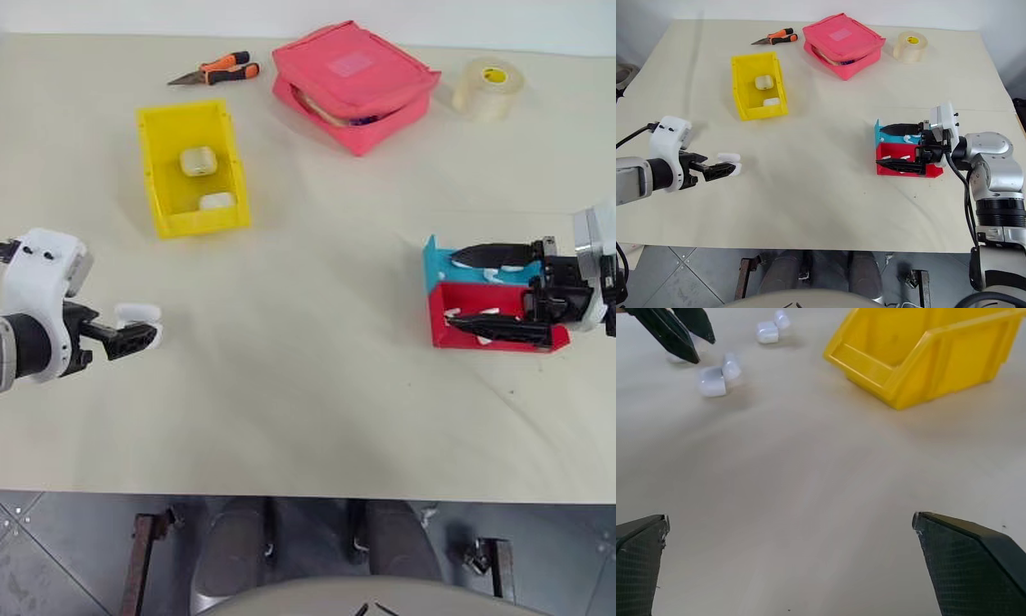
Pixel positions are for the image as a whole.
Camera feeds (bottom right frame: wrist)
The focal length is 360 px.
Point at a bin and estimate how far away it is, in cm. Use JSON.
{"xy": [925, 338], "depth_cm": 31.2}
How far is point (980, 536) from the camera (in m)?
0.075
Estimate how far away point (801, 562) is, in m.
0.224
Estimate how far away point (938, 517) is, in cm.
9.3
